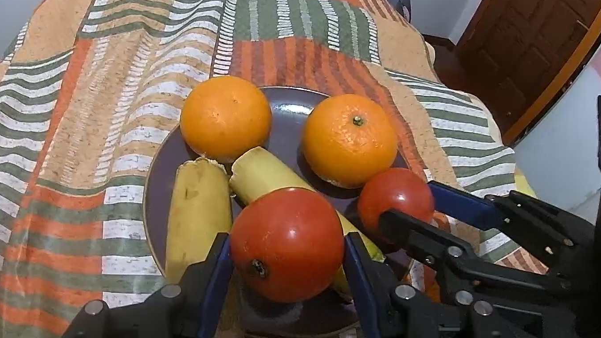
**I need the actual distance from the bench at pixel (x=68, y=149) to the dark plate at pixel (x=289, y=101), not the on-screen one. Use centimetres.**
19.9 cm.

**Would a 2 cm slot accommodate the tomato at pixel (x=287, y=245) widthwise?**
No.

